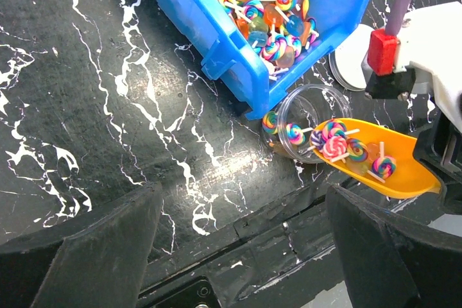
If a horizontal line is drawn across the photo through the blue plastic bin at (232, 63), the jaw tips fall below it.
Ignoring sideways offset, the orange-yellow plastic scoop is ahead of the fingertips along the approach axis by 6.1 cm.
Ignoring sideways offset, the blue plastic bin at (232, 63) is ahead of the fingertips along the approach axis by 11.2 cm.
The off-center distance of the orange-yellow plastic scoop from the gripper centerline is 15.2 cm to the right.
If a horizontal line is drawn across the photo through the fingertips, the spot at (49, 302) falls below it.
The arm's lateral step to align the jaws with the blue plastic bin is 0.9 cm to the left.
